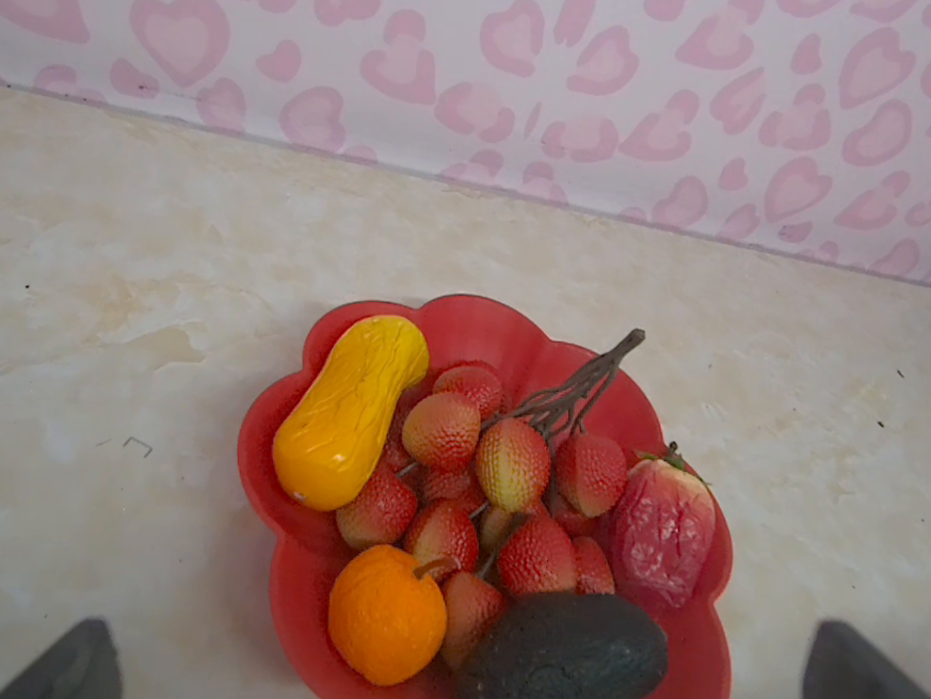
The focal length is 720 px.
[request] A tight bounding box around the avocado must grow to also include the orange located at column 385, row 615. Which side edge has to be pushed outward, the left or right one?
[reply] left
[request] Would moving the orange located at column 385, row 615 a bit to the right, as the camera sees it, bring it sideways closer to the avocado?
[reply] yes
